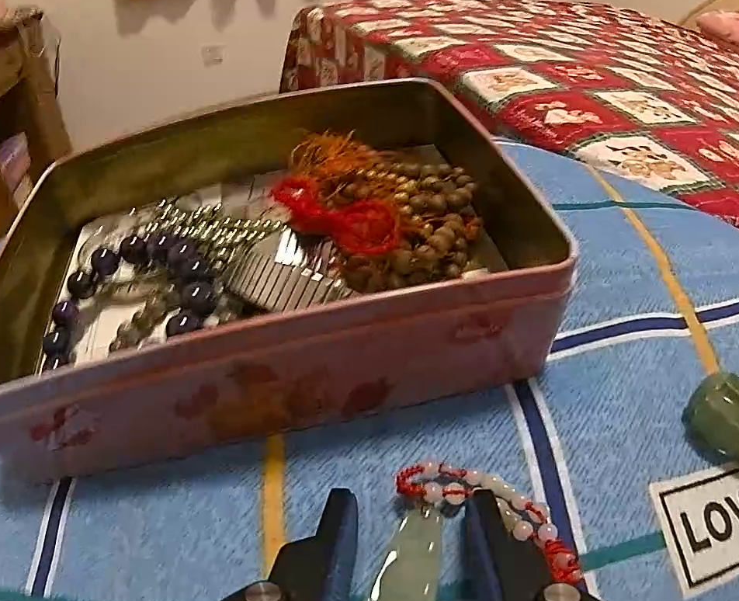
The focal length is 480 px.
At which pixel can you see the blue checked cloth, and how far away, in inches?
(171, 546), 4.4 inches
Point to the pink open tin, then give the depth in inches.
(264, 390), 4.8 inches
